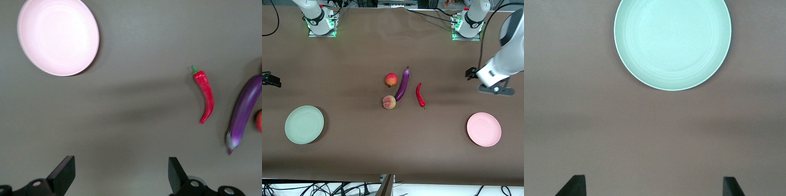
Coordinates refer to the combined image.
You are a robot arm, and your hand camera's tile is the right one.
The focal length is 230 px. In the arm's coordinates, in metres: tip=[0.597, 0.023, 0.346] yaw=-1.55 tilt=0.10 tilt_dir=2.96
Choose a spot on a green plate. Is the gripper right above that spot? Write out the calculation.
Green plate: pixel (671, 30)
Spot straight below the gripper: (668, 90)
Gap right in the image ≈ 0.009 m
Gap up in the image ≈ 0.124 m
Image right, in the arm's axes = (cos(yaw), sin(yaw)) = (cos(-1.55), sin(-1.55)) = (0.021, -1.000)
Image up, in the arm's axes = (-sin(yaw), cos(yaw)) = (1.000, 0.021)
Move = gap right * image right + gap up * image up = 0.009 * (0.021, -1.000) + 0.124 * (1.000, 0.021) = (0.124, -0.006) m
Goal = tip + move = (0.597, 0.023) + (0.124, -0.006) = (0.721, 0.017) m
Distance to move = sqrt(0.124^2 + (-0.006)^2) = 0.124 m
Lined up (within 0.02 m)? 0.124 >= 0.02, so no
